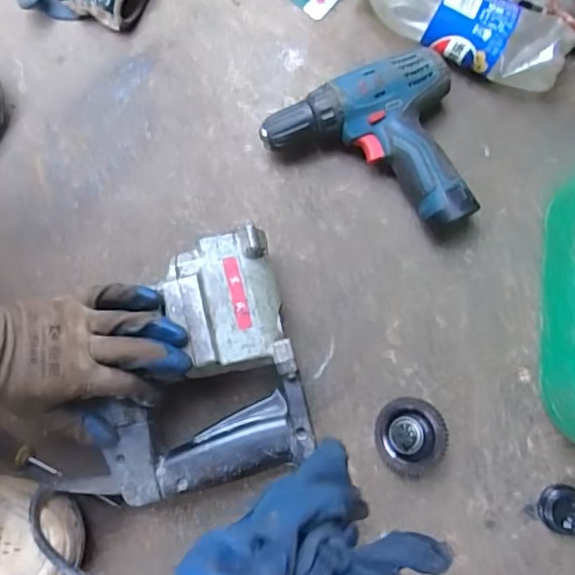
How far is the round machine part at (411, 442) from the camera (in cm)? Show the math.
Endpoints: (411, 397), (411, 478)
Physical span ≈ 7.4 cm
Span in the image = 478 - 397 = 81 px
Focal length ≈ 540 px
Distance from the camera = focal length × physical span / span in the image = 540 × 7.4 / 81 = 49.3 cm
